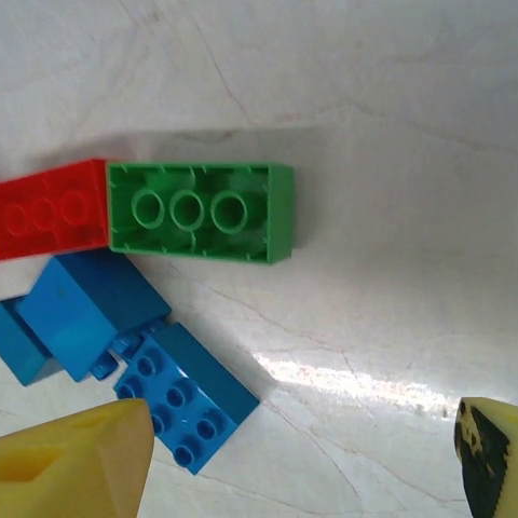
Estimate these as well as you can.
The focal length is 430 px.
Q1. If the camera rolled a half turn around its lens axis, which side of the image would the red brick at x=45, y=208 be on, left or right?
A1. right

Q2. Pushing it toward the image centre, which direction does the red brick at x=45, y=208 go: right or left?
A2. right

